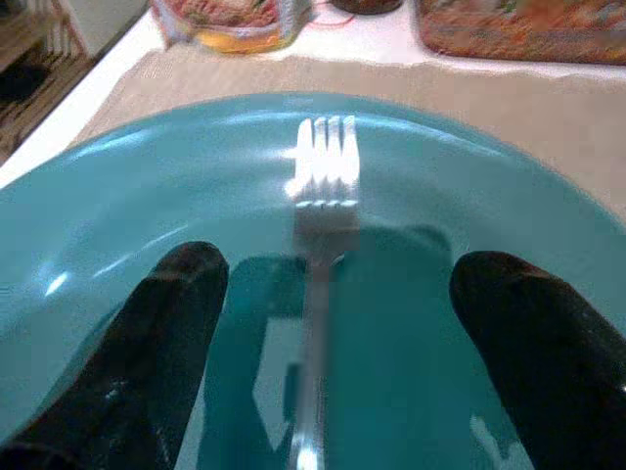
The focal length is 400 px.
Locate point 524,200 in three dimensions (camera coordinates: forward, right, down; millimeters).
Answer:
(124, 66, -9)

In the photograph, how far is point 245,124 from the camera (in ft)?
0.468

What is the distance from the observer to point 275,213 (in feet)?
0.461

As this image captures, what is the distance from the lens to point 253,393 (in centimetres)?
11.2

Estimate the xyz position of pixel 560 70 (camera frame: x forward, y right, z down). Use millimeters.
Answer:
(225, 141, -92)

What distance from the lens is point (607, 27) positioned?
20.5cm

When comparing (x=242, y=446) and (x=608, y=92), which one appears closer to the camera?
(x=242, y=446)

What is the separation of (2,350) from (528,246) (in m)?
0.156

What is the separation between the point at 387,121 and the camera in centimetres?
14.0

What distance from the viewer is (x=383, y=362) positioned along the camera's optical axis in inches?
4.41

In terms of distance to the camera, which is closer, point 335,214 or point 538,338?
point 538,338

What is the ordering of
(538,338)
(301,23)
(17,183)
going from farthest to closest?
(301,23) → (17,183) → (538,338)

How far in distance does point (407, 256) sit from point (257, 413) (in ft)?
0.213

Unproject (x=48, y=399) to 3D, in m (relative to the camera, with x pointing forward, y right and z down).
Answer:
(0.112, -0.076, 0.048)

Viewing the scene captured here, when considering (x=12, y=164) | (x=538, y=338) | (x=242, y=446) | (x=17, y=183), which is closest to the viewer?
(x=538, y=338)

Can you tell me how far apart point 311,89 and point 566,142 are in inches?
5.23

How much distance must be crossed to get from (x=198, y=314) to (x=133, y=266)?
6.5cm

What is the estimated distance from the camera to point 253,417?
108mm

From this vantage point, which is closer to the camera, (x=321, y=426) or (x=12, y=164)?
(x=321, y=426)

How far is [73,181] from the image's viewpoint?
5.24 inches

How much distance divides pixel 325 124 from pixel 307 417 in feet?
0.312

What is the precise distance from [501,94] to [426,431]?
186mm

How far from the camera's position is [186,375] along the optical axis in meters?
0.074
